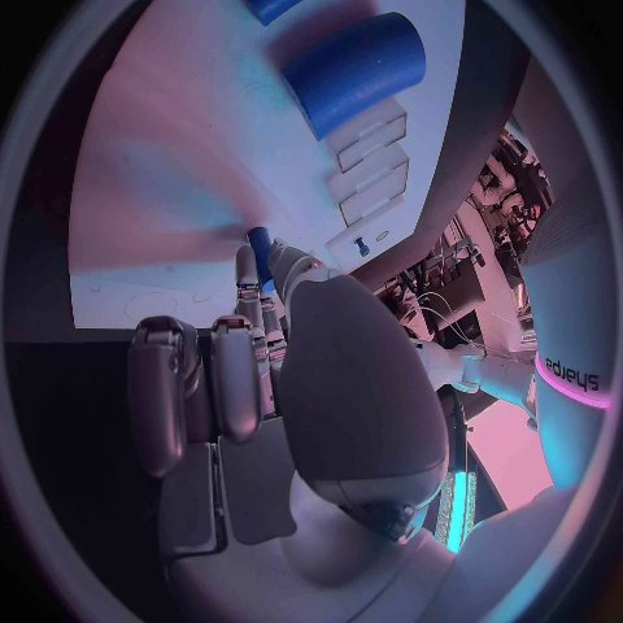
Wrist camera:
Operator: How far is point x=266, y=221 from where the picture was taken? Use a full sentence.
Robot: Looking through the camera, point x=266, y=221 is about 13.8 centimeters away.
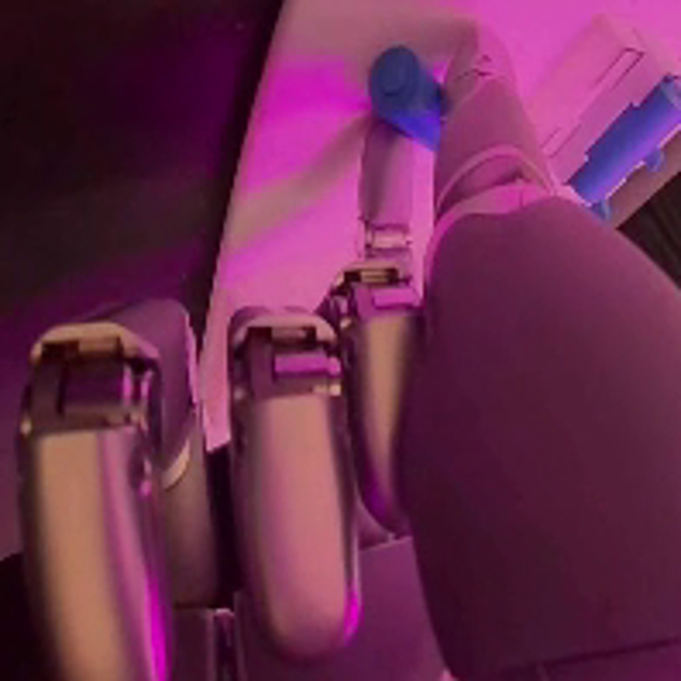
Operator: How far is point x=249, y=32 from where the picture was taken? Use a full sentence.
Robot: Looking through the camera, point x=249, y=32 is about 8.5 centimeters away.
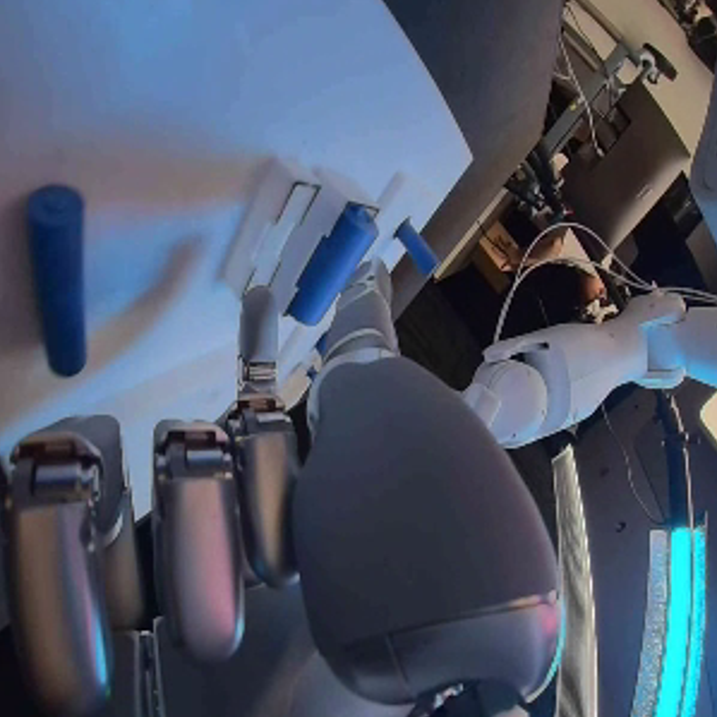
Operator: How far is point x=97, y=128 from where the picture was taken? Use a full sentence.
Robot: Looking through the camera, point x=97, y=128 is about 5.4 centimeters away.
